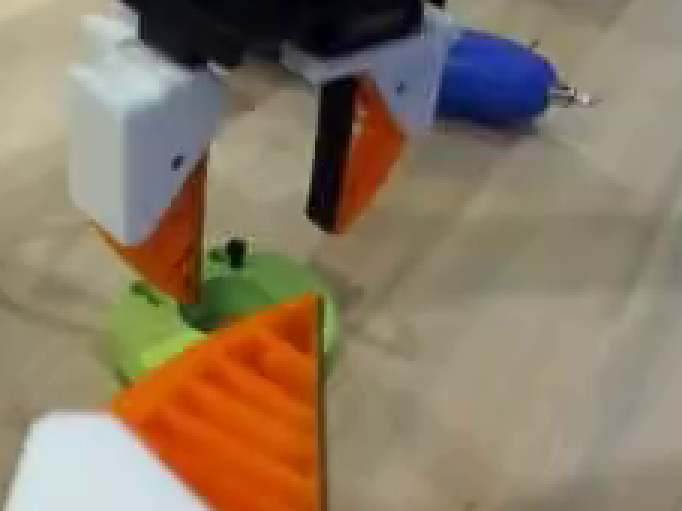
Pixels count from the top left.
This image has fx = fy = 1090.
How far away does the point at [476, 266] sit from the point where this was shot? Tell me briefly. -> Seen from the camera, the point at [476, 266] lies at a depth of 494 millimetres.
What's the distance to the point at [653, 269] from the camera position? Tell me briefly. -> The point at [653, 269] appears at a camera distance of 501 millimetres.
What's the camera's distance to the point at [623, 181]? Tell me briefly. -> In camera coordinates, the point at [623, 181] has a depth of 562 millimetres.
